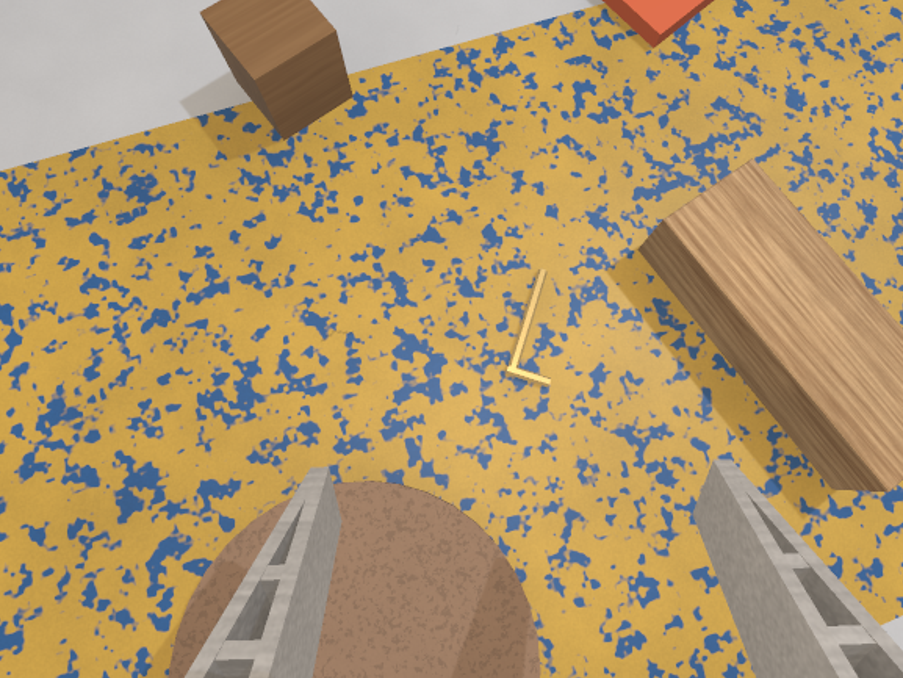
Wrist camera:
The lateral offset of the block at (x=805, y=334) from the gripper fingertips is 8.3 cm right.
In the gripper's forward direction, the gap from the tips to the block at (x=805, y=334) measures 5.5 cm.
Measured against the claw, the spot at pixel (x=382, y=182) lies left.
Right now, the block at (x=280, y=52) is 13.7 cm from the gripper tips.
